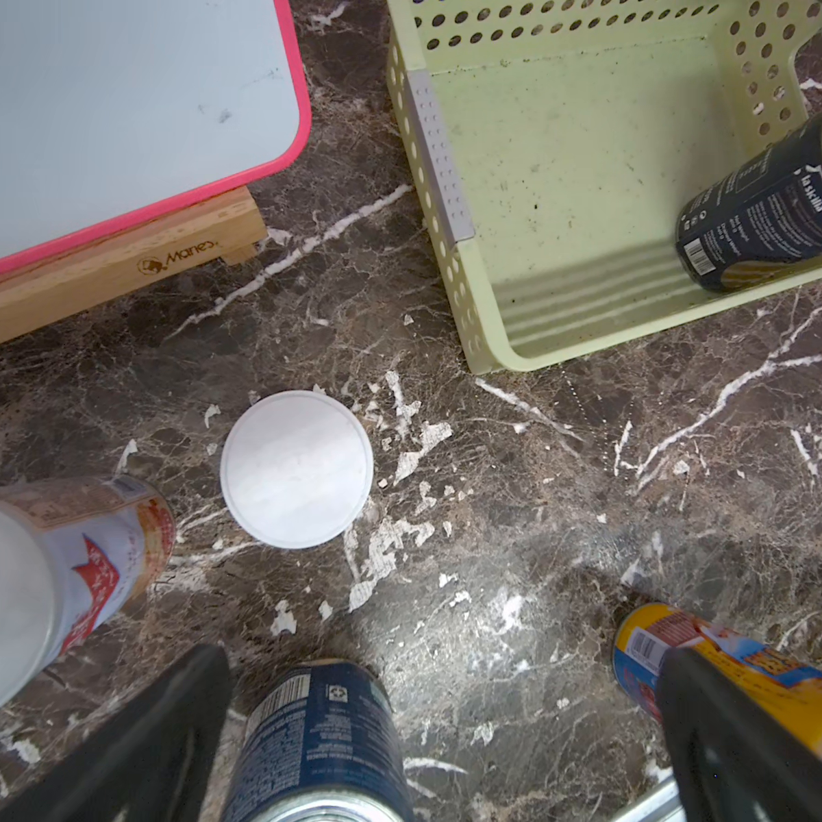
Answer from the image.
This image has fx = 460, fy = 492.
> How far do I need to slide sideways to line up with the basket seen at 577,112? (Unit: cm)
10 centimeters right, roughly.
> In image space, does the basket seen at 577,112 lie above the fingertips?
Yes.
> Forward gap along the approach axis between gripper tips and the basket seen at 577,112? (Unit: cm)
33 centimeters more.
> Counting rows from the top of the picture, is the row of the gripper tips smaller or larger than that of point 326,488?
The row number is larger for the gripper tips.
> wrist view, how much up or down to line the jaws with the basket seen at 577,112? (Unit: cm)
About 12 centimeters up.
